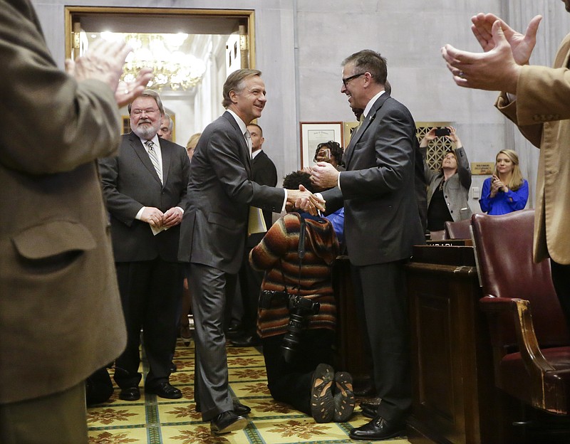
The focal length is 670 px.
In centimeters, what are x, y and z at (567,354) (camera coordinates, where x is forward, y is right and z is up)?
(255, 108, -51)

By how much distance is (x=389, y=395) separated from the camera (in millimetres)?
3395

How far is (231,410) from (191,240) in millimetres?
904

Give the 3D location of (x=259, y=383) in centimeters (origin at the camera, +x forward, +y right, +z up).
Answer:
(466, -18, -113)

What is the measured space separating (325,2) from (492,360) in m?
5.12

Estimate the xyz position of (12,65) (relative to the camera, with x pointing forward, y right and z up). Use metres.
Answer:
(1.18, -0.48, 0.28)

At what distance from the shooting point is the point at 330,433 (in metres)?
3.48

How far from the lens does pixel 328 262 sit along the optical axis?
13.0ft

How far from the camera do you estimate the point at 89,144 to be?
4.24 ft

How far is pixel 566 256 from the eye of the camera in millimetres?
1745

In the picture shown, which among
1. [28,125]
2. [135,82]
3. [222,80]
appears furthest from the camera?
[222,80]

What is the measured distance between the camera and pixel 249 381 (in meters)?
4.72

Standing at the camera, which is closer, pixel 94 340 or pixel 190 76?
pixel 94 340

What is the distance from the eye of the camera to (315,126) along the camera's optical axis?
6.88m

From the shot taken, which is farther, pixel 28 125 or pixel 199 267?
pixel 199 267

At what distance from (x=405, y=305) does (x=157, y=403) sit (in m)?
1.73

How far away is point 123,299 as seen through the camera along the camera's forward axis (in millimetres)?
4238

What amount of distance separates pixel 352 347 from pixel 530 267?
1.68 metres

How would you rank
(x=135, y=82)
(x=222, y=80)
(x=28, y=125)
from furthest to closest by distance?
(x=222, y=80) > (x=135, y=82) > (x=28, y=125)

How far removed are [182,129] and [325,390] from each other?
1534cm

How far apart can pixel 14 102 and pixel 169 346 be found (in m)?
3.33

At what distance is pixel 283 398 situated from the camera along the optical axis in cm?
401

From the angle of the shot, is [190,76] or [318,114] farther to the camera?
[190,76]
